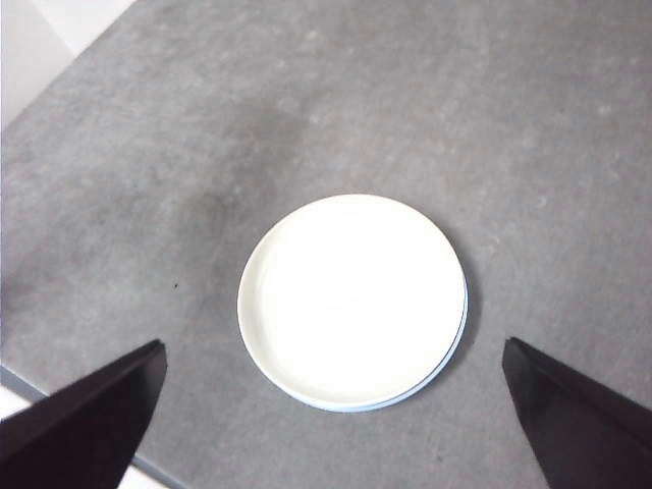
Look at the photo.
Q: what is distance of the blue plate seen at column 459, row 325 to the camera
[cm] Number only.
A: 38.5
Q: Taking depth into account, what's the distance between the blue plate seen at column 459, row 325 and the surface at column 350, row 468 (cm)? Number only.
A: 14.4
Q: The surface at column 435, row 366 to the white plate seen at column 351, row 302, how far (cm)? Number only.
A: 10.0
